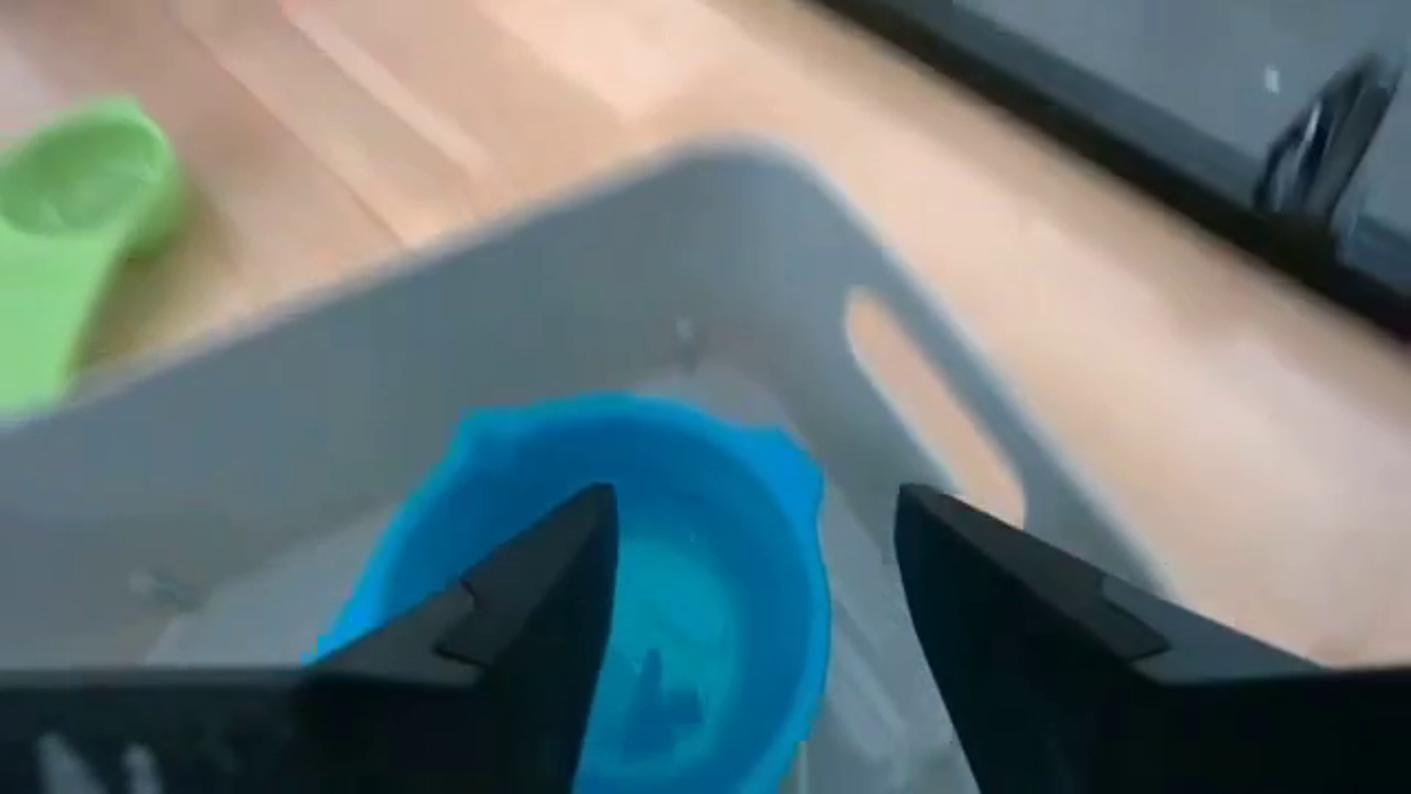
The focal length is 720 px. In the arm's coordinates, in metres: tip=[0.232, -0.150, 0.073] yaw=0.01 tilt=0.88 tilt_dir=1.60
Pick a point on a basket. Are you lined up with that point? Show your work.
Basket: pixel (728, 245)
Going straight down, the gripper lands at: (767, 574)
Error right in the image ≈ -0.007 m
Error up in the image ≈ 0.079 m
Image right, in the arm's axes = (cos(yaw), sin(yaw)) = (cos(0.01), sin(0.01)) = (1.000, 0.010)
Image up, in the arm's axes = (-sin(yaw), cos(yaw)) = (-0.010, 1.000)
Move = error right * image right + error up * image up = -0.007 * (1.000, 0.010) + 0.079 * (-0.010, 1.000) = (-0.008, 0.079) m
Target = tip + move = (0.232, -0.150) + (-0.008, 0.079) = (0.224, -0.071) m
Distance to move = sqrt((-0.008)^2 + 0.079^2) = 0.079 m
Lined up (within 0.02 m)? 0.079 >= 0.02, so no
